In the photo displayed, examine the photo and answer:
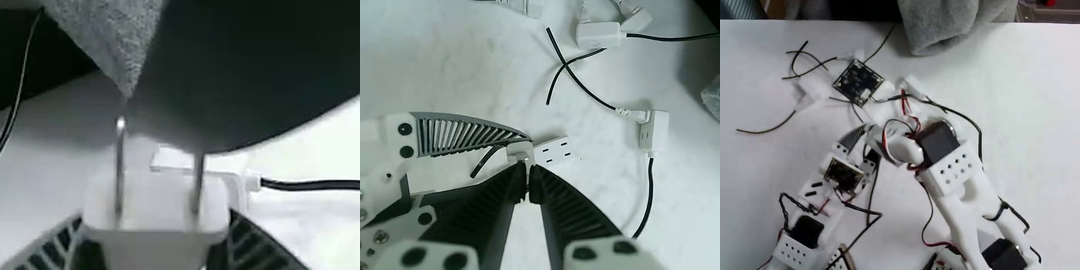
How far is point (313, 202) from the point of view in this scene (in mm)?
293

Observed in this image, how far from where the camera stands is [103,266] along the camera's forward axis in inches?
4.63

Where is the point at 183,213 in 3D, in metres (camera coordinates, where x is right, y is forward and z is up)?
(0.001, 0.110, -0.013)

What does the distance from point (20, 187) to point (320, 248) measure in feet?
0.490

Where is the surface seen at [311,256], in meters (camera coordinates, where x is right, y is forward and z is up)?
(0.054, 0.270, -0.050)

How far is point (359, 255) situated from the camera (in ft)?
0.878

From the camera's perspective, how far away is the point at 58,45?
42.0 centimetres

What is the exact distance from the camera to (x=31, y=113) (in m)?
0.377

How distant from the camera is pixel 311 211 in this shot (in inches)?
11.38

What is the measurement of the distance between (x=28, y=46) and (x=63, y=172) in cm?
12.7

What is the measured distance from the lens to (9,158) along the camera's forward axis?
343 millimetres

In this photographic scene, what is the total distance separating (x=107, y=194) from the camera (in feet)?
0.367

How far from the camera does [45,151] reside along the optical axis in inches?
13.55

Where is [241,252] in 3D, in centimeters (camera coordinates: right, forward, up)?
(1.0, 11.0, -2.0)
